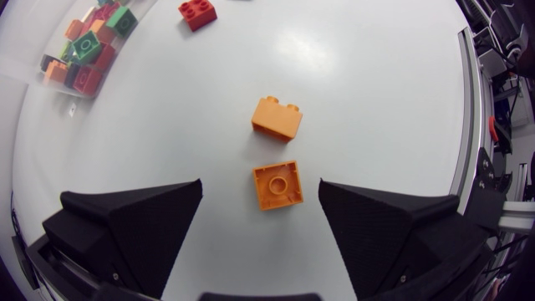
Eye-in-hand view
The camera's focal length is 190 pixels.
The estimated depth of the red brick at <197, 12> from the camera is 155 mm.
A grasp on the bigger orange brick at <277, 118> requires a jaw opening of about 20 mm.
The longest visible dimension of the bigger orange brick at <277, 118> is 31 mm.
In this photo, of the table at <376, 84> and the small orange brick at <277, 185>, the more distant one is the table.
